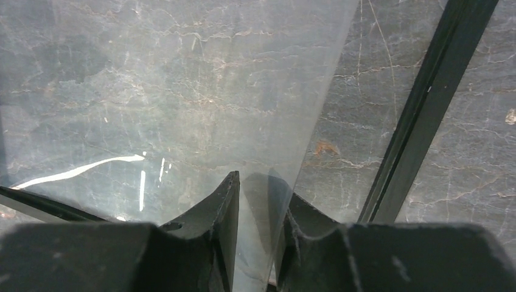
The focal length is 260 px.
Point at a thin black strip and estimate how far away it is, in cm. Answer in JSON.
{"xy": [467, 14], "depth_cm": 16.6}
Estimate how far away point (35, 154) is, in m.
0.298
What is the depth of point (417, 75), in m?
0.183
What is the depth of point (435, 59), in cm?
17.7
